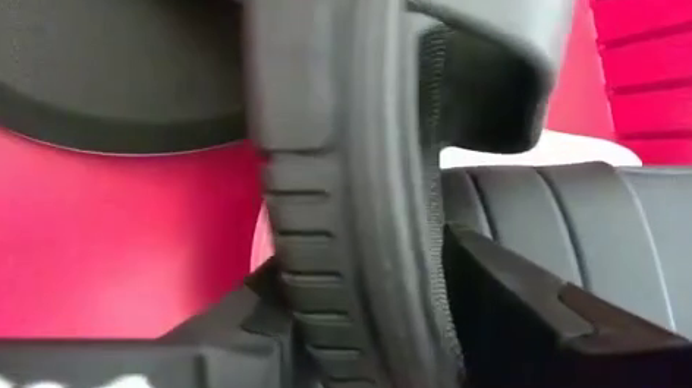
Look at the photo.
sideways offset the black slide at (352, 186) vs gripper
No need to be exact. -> Left 1 centimetre.
